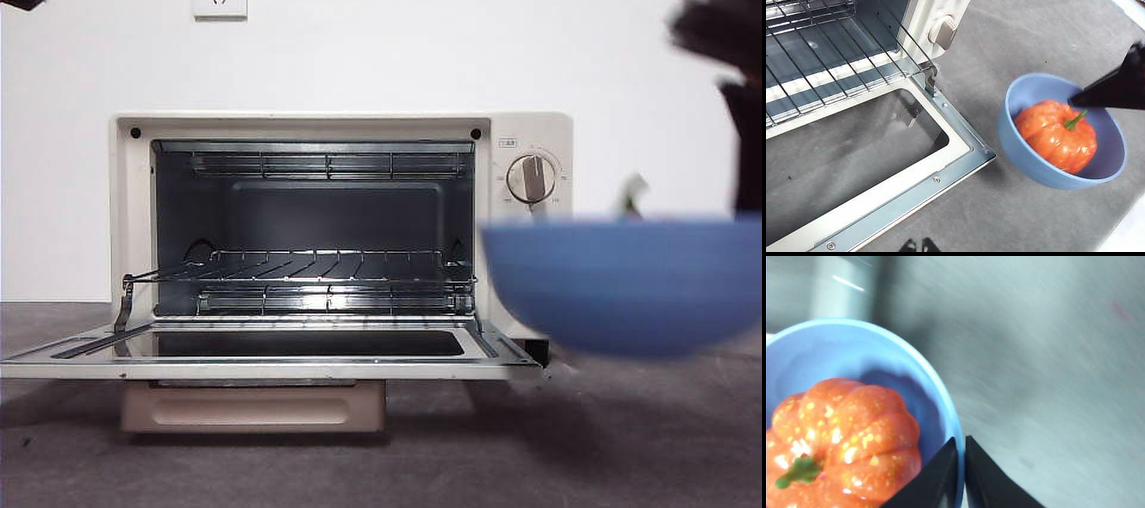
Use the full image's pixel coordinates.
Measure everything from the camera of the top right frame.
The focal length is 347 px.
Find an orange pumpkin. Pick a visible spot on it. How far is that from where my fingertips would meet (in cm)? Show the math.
Where the fingertips would meet: pixel (919, 236), depth ~ 13.3 cm
Orange pumpkin: pixel (1056, 135), depth ~ 35.8 cm
Ahead = object depth - fingertip depth = 35.8 - 13.3 = 22.5 cm
Right of the fingertips ~ 14.0 cm
Down from the fingertips ~ -5.9 cm
Total distance = sqrt(ahead**2 + right**2 + down**2) = sqrt(22.5**2 + 14.0**2 + (-5.9)**2) = 27.1 cm
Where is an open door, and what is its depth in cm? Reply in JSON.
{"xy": [861, 204], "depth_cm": 30.9}
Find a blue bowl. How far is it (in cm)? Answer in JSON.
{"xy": [1109, 161], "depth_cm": 36.4}
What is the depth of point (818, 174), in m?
0.351
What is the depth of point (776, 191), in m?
0.329
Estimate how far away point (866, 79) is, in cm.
39.7
